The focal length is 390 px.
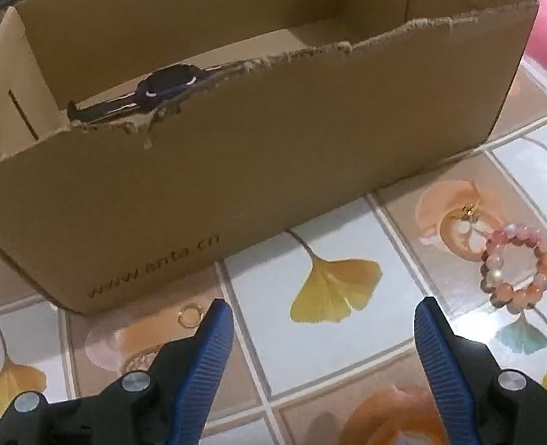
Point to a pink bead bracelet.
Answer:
(517, 268)

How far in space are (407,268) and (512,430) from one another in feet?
0.484

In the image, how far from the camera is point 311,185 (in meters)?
0.196

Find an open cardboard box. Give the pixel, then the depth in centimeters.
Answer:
(246, 149), 15.5 centimeters

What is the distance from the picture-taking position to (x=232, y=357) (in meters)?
0.182

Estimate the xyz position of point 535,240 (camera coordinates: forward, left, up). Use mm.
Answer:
(200, -158, -12)

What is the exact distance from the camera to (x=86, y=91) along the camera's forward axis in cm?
30.9

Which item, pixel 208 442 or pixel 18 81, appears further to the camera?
pixel 18 81

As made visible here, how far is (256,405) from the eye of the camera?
0.547 feet

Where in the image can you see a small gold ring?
(467,216)

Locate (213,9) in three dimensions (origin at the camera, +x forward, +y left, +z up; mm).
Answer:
(307, 59, 186)

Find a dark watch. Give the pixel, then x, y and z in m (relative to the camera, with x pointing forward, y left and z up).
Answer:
(167, 85), at (0.285, 0.085, 0.105)

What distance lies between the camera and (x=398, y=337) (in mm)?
179

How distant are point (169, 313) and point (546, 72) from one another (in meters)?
0.407

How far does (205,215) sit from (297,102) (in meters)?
0.066

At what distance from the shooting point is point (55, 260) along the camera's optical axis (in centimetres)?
15.3

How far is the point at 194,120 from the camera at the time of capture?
13.2 centimetres

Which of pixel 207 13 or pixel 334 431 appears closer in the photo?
pixel 334 431

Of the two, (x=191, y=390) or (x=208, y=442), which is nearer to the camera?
(x=191, y=390)

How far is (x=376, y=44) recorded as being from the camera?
0.139 meters

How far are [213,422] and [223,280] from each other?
75mm
